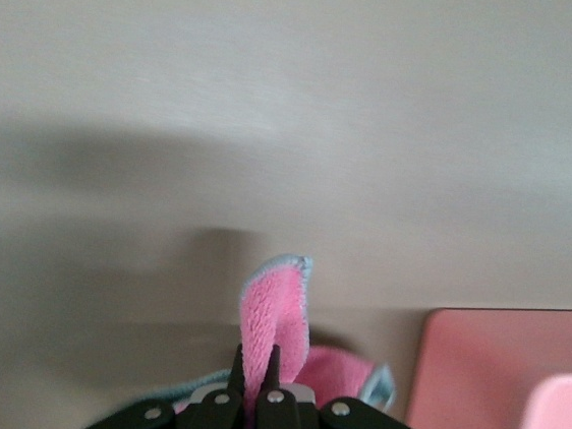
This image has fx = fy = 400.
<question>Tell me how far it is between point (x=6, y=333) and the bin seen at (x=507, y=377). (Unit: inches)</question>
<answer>Somewhere around 10.6 in.</answer>
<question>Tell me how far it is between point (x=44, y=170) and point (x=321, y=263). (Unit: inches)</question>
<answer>Somewhere around 6.5 in.</answer>
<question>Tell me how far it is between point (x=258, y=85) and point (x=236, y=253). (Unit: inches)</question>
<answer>Somewhere around 3.9 in.</answer>
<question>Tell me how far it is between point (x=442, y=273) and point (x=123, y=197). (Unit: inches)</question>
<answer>Somewhere around 8.5 in.</answer>
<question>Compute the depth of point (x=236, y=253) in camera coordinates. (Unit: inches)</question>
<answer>I'd estimate 9.4 in.</answer>
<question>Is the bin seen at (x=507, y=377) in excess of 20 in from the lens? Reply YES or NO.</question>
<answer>NO.</answer>
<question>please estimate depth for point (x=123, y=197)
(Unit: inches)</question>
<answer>Its depth is about 8.5 in.</answer>
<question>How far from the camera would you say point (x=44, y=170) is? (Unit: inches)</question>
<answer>It's roughly 8.1 in from the lens.</answer>
